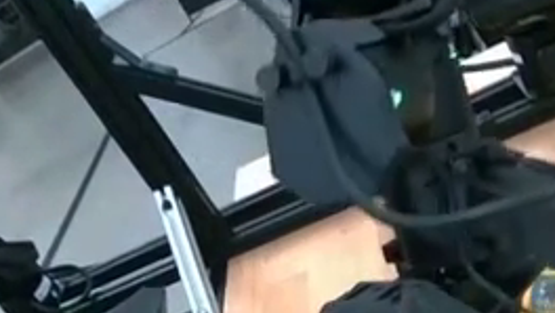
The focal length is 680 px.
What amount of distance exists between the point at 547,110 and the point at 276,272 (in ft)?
0.934

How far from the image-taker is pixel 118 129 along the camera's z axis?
0.633 metres

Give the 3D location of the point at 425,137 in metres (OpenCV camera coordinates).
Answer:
(0.068, -0.008, 0.329)

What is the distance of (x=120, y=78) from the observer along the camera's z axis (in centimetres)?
61.2

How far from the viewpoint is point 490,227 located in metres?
0.339

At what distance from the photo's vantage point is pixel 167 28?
5164 millimetres

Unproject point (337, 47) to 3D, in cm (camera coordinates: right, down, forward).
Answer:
(2.3, -4.4, 28.3)

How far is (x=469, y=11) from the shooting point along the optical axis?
587mm

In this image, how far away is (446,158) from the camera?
0.337 meters

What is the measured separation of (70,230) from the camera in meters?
3.113

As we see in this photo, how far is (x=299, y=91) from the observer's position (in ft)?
0.963

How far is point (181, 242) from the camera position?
0.645m

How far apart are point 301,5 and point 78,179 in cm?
333.5

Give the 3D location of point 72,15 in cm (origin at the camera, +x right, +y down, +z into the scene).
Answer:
(-18.1, -12.3, 58.7)

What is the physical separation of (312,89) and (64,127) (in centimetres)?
417.4

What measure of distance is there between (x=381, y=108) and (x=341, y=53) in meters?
0.028

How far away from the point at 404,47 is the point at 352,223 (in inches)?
13.90
